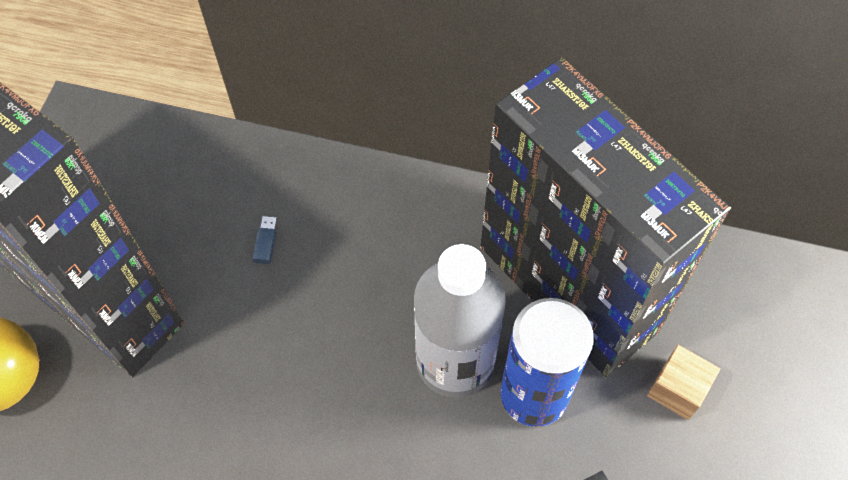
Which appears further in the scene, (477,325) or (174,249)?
(174,249)

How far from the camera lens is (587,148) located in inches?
23.99

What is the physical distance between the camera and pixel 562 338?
0.633 metres

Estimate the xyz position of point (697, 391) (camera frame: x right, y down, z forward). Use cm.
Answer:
(20.4, 11.3, 71.8)

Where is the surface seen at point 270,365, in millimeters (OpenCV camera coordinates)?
(-122, 100, 767)

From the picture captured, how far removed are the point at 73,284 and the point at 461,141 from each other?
0.782 m

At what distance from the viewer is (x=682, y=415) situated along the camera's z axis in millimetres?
743

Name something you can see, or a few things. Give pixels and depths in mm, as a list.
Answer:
- box (593, 210): 605 mm
- bottle (458, 322): 636 mm

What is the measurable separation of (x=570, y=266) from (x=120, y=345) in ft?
1.103

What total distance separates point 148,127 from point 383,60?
416mm

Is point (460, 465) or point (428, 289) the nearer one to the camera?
point (428, 289)

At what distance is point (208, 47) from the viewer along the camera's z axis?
2.082 metres

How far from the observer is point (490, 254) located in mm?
803

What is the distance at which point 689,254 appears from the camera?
611 millimetres

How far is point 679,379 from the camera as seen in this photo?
0.723 m

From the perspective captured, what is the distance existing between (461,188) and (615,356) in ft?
0.689

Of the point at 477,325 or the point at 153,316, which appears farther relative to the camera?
the point at 153,316

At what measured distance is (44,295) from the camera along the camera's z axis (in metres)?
0.725
